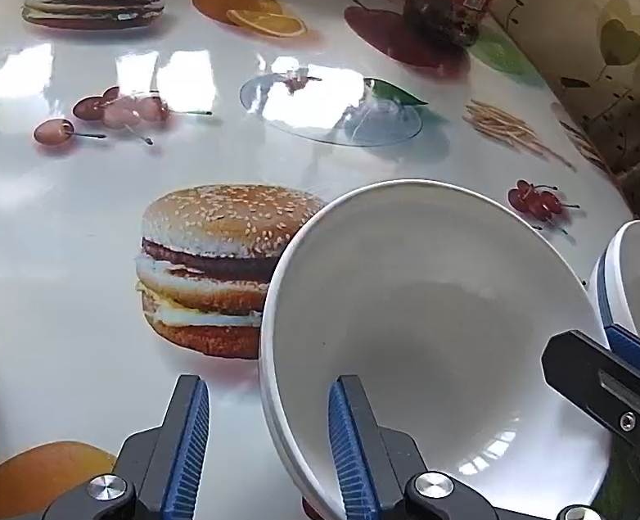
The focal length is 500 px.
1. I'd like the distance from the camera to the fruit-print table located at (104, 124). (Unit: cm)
Approximately 21.8 cm.
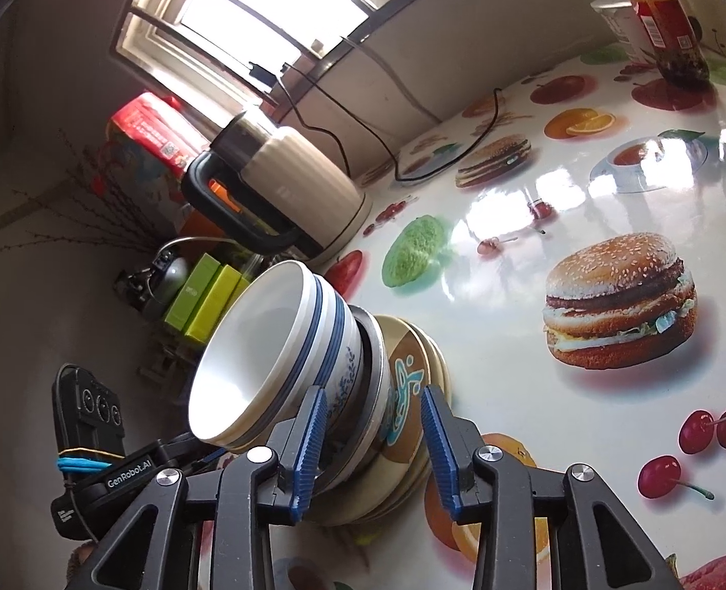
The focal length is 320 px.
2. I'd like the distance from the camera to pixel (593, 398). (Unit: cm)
Approximately 11.3 cm.
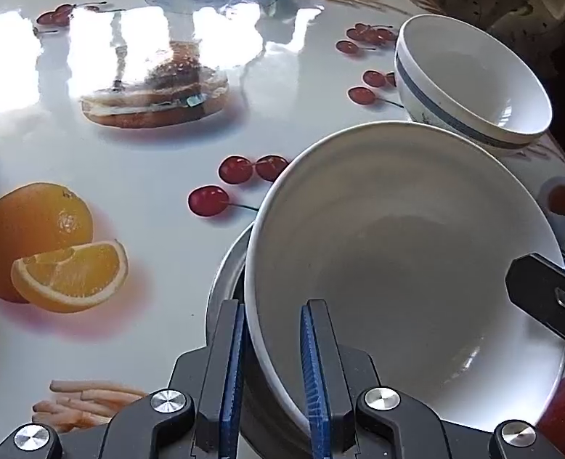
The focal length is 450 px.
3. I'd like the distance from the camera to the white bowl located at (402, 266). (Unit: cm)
Approximately 15.9 cm.
